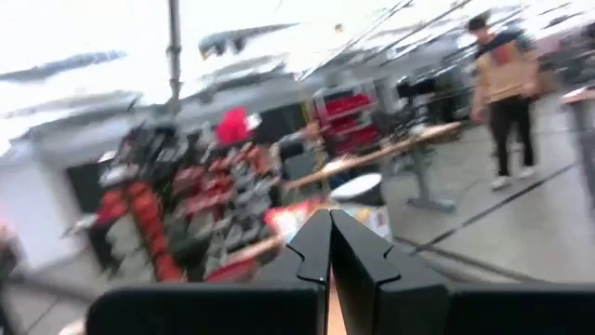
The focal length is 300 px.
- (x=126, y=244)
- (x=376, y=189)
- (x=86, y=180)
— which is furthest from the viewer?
(x=86, y=180)

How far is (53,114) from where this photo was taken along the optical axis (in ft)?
14.00

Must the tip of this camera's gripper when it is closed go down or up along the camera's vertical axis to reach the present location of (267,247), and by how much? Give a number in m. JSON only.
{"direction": "down", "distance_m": 0.204}

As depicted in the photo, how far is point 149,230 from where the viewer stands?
2512mm

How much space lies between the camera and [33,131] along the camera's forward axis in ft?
14.17

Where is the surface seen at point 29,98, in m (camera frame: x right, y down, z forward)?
(-3.443, -0.910, 3.799)

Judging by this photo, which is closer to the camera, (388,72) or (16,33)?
(16,33)

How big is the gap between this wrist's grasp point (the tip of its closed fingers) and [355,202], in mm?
2192

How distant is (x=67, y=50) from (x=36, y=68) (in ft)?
1.43

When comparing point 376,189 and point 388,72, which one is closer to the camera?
point 376,189

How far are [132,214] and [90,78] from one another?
243.1cm

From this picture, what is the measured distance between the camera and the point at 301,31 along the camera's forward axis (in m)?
4.58

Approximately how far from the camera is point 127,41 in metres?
3.53

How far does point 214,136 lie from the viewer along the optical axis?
7.800 ft

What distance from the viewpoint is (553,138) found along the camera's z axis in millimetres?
3930

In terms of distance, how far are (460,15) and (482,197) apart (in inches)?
144.28

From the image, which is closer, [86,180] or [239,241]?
[239,241]

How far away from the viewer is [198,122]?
16.246 feet

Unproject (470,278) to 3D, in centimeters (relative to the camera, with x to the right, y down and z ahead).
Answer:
(101.7, 64.6, 176.8)

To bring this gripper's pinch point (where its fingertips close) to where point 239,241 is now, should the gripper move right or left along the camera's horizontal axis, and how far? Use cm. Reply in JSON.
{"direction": "left", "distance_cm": 47.1}

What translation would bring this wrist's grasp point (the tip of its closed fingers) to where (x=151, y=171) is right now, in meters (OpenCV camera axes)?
(-0.317, -0.014, 0.512)

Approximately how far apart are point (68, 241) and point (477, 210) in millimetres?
5356

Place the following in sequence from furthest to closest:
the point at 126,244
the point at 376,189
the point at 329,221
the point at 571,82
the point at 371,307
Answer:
the point at 571,82
the point at 126,244
the point at 376,189
the point at 329,221
the point at 371,307

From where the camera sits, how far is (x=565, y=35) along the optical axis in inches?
181.36

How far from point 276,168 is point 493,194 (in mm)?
2071

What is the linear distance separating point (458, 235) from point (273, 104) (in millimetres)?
3665

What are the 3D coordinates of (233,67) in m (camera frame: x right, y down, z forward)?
(-1.067, -1.665, 4.905)
